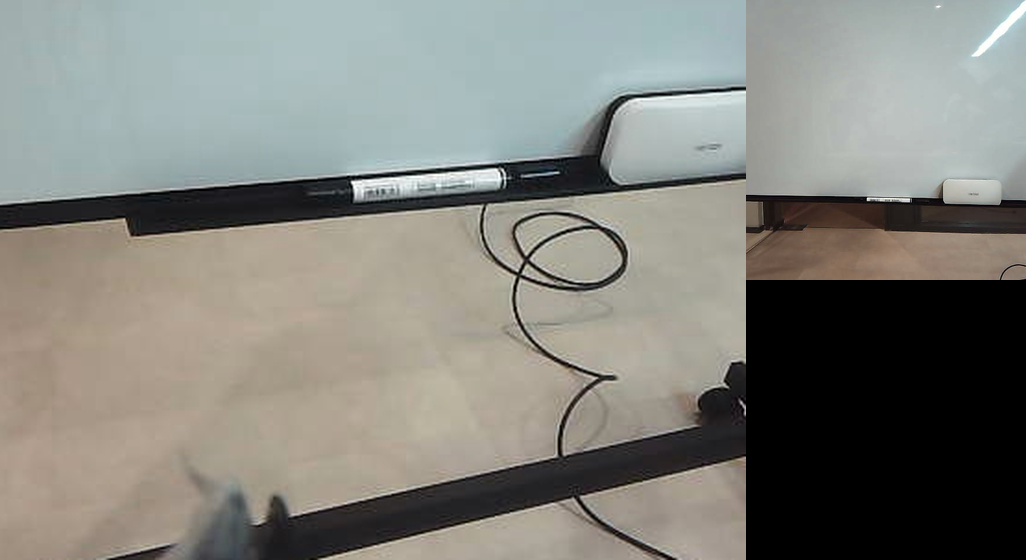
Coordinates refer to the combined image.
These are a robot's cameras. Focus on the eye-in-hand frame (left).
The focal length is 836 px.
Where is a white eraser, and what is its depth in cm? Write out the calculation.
Location: (691, 133)
Edges: (687, 92), (693, 180)
Apparent size = sqrt((693 - 687)**2 + (180 - 92)**2) = 88 px
Physical size ~ 6.3 cm
Depth = focal length * physical size / apparent size = 836 * 6.3 / 88 = 59.9 cm
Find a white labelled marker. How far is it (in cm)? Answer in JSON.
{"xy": [426, 186], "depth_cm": 54.0}
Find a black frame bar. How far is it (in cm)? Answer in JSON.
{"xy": [558, 475], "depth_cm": 79.5}
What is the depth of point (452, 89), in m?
0.524
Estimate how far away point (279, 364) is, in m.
1.340
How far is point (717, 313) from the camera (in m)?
1.536
